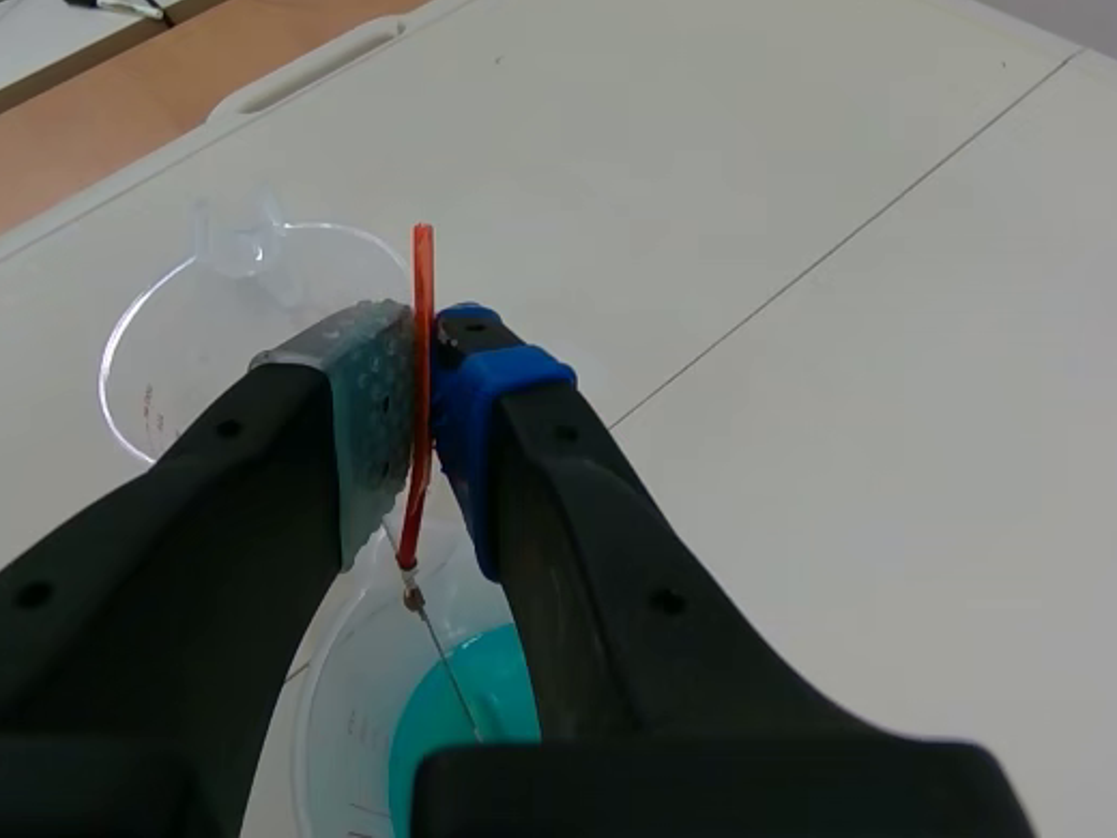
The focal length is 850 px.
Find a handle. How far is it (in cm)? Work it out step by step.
Position in the image: (359, 41)
Edge pixels: (210, 121), (400, 21)
Size in the image = sqrt((400 - 210)^2 + (121 - 21)^2) = 215 px
Actual size ≈ 12.6 cm
Distance from the camera = focal length * actual size / size in the image = 850 * 12.6 / 215 = 49.8 cm
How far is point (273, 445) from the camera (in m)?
0.087
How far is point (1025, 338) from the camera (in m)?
0.323
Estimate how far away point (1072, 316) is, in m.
0.326
